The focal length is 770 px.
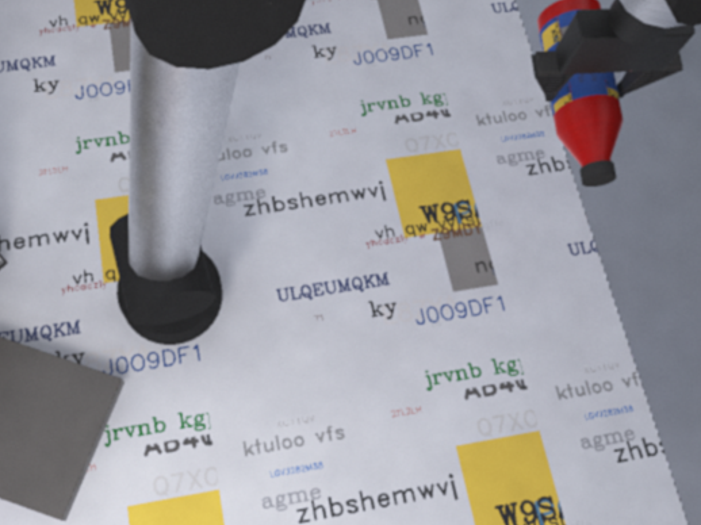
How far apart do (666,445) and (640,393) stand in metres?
0.82

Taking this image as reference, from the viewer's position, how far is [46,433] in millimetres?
807

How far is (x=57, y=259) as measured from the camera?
35.43 inches

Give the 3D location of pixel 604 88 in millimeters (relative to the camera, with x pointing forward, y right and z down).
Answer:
(717, 230, -158)

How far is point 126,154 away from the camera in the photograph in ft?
3.15

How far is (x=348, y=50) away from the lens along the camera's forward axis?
3.453 ft

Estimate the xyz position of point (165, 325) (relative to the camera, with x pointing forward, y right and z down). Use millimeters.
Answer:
(851, -209, 71)

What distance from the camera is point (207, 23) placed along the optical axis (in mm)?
398

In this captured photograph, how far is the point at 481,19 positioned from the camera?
1.09 meters

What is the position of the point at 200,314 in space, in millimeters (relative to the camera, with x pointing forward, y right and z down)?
(860, -170, 59)

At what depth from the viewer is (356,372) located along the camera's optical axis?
0.89 metres

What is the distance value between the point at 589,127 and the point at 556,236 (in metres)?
0.29

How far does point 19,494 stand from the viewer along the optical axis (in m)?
0.78

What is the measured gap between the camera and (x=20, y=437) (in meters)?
0.80
